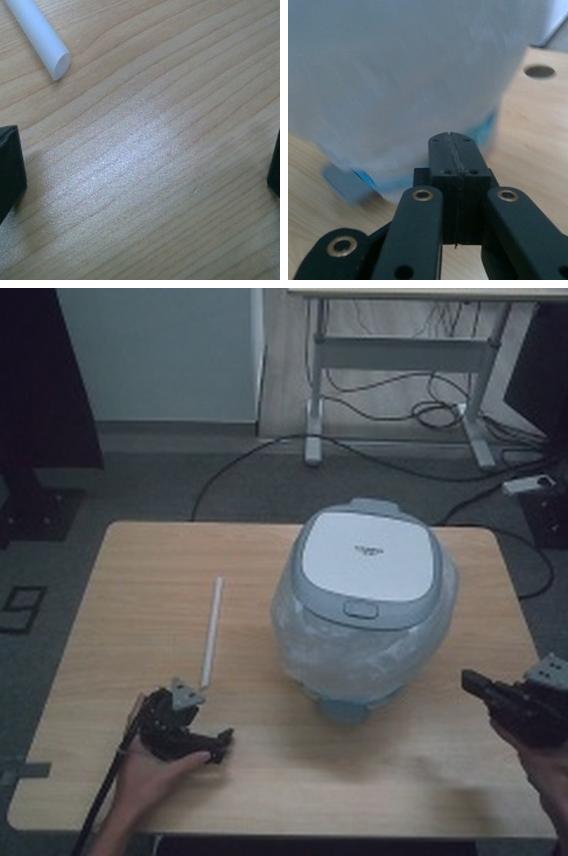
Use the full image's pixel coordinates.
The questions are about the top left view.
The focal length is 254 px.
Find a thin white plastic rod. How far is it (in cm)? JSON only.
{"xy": [37, 35], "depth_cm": 11.3}
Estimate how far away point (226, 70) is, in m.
0.118
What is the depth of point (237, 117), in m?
0.109
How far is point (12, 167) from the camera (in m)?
0.078
